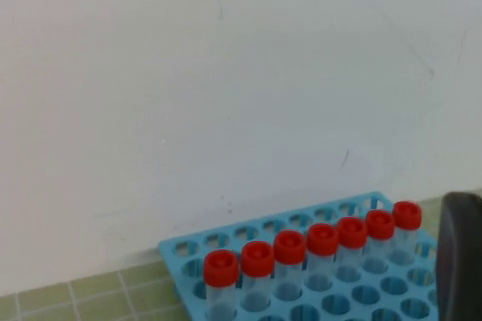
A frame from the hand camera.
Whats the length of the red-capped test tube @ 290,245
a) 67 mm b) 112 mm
a
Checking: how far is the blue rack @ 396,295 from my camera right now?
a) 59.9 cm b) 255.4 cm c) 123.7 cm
a
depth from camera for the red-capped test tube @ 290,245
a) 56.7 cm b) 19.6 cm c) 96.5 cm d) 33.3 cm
a
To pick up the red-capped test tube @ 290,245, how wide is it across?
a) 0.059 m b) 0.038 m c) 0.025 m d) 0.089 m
c
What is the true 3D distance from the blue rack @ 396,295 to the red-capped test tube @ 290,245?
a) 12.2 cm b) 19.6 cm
a
